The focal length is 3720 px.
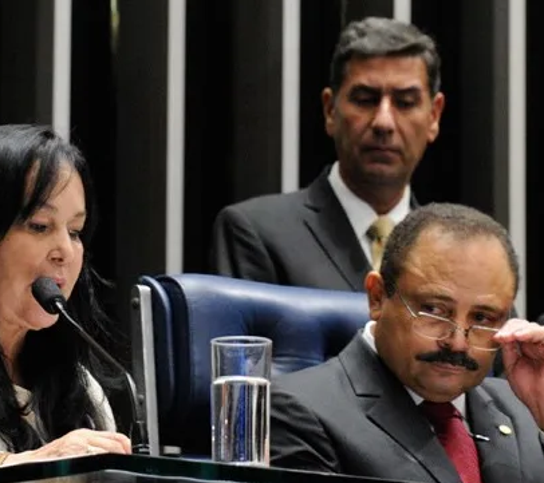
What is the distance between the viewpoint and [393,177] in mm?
7387

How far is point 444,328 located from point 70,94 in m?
3.23

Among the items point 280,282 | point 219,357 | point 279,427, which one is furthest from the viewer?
point 280,282

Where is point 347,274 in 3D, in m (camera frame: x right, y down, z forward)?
(0.15, 0.06, 7.20)

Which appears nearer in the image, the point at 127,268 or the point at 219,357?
the point at 219,357

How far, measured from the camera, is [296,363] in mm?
5912

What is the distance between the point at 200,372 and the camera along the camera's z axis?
551cm

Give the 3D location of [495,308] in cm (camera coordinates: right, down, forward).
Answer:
(33, 10, 547)

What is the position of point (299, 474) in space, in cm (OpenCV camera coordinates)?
(2, 19, 307)

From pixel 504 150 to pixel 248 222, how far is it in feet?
7.31

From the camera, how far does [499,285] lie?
5514 mm

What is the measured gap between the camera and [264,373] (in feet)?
13.8

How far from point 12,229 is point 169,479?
1.82 meters

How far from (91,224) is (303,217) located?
2.06 m

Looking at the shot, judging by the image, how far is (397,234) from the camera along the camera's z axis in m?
5.72

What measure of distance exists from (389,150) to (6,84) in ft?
4.34

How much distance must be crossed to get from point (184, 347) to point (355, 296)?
26.1 inches

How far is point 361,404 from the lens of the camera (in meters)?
5.45

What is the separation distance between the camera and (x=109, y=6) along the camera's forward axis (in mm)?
8651

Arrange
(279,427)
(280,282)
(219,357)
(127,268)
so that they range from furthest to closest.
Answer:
1. (127,268)
2. (280,282)
3. (279,427)
4. (219,357)

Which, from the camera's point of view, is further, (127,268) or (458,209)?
(127,268)

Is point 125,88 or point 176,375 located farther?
point 125,88

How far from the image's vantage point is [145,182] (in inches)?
342
